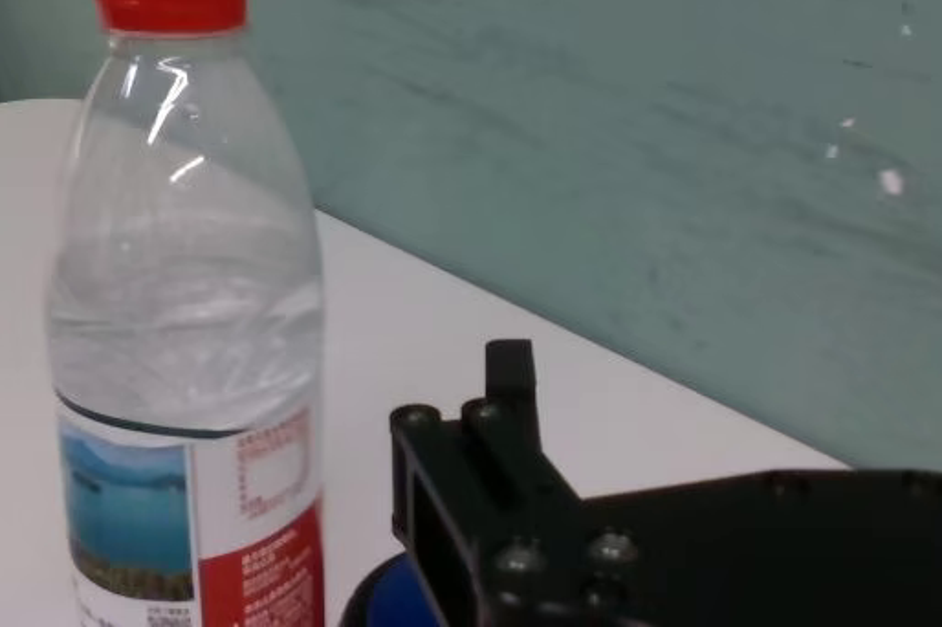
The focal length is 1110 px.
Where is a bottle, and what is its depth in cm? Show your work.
Location: (186, 332)
Edges: (50, 280), (321, 280)
Apparent size = 321 - 50 = 271 px
Physical size ≈ 6.0 cm
Distance from the camera = focal length · physical size / apparent size = 1110 · 6.0 / 271 = 24.6 cm
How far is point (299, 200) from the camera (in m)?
0.259
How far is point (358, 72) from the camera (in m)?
0.664
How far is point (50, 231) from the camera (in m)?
0.674
